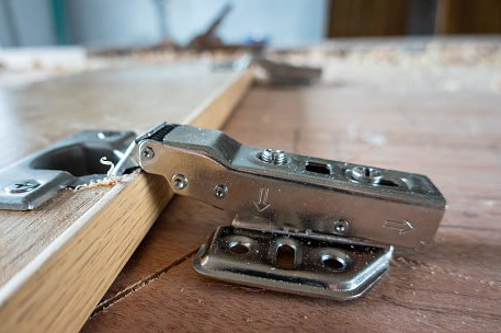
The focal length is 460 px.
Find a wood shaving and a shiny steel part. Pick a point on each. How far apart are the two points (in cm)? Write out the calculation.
Wood shaving: pixel (104, 181), depth: about 9.4 cm
Shiny steel part: pixel (293, 211), depth: about 9.6 cm
Difference across the image: about 4.0 cm
Depth difference = 9.6 - 9.4 = 0.2 cm
Total distance = sqrt(difference across the image^2 + depth difference^2) = sqrt(4.0^2 + 0.2^2) = 4.0 cm
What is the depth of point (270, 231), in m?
0.101
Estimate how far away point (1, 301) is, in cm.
6.1
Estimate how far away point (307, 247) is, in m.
0.098
